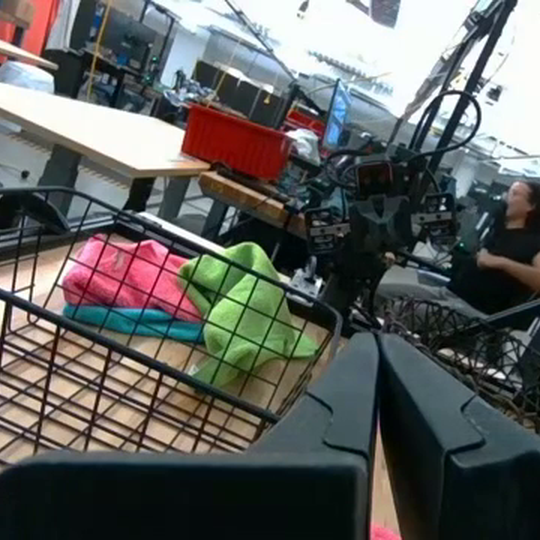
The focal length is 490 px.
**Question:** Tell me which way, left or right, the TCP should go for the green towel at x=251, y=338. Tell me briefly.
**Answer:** Left, that's it.

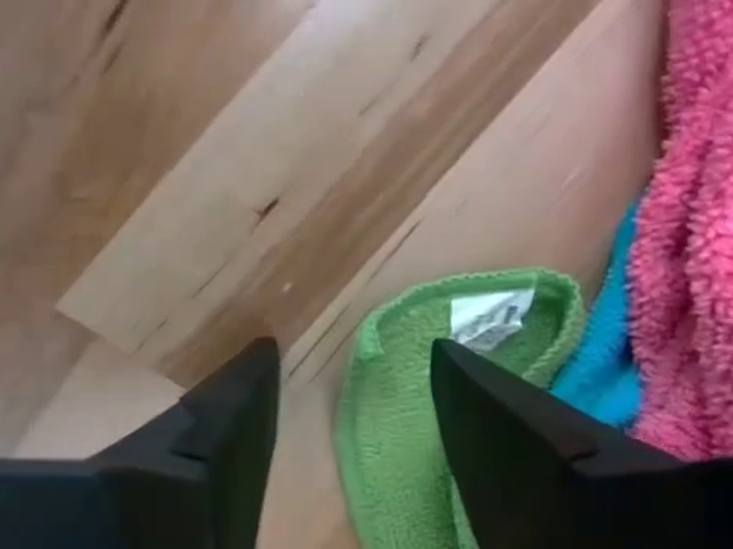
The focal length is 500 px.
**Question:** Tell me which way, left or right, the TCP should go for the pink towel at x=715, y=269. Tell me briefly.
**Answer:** Right, that's it.

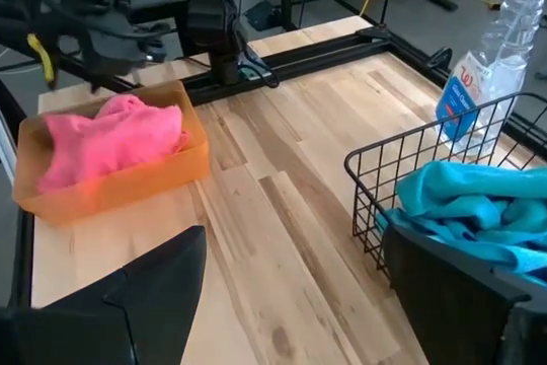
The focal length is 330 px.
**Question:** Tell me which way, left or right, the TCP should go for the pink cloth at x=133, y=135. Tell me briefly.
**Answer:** Left, that's it.

